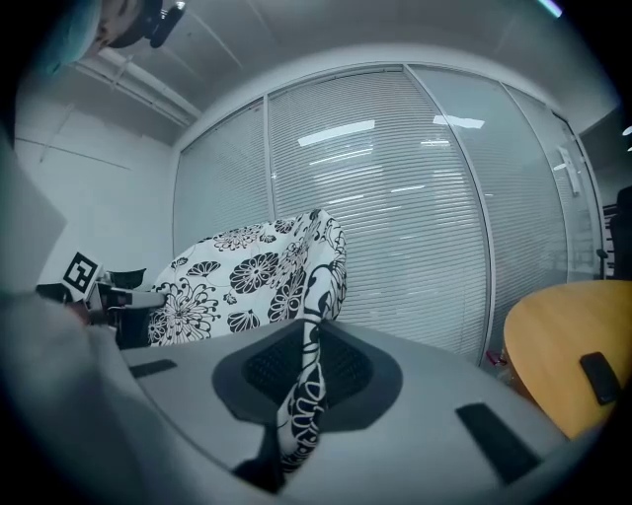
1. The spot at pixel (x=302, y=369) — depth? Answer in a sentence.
From the viewpoint of this photo, the spot at pixel (x=302, y=369) is 8.8cm away.
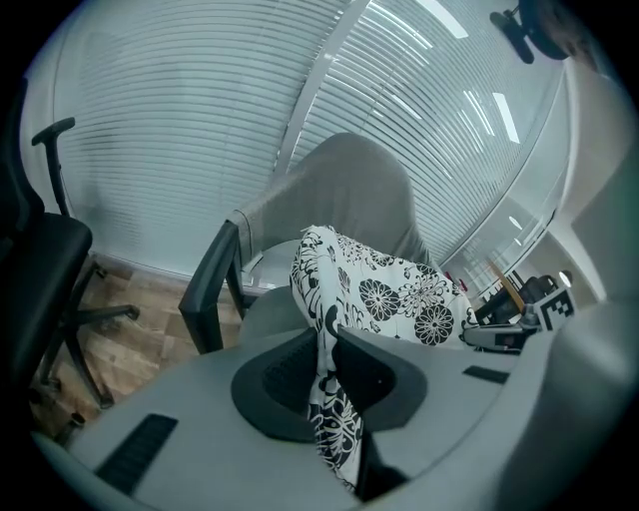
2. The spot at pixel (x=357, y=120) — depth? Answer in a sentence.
From the viewpoint of this photo, the spot at pixel (x=357, y=120) is 31.6cm away.
